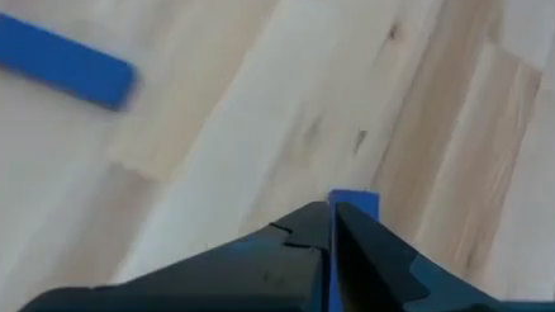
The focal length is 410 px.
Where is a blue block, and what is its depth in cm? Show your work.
Location: (39, 55)
Opposite edges: (45, 83), (63, 37)
Apparent span = sqrt((63 - 45)^2 + (83 - 37)^2) = 49 px
True span: about 2.6 cm
Distance from the camera = focal length * true span / apparent span = 410 * 2.6 / 49 = 21.8 cm
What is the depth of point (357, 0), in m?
0.26
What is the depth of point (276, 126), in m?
0.23
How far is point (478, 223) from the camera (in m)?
0.23
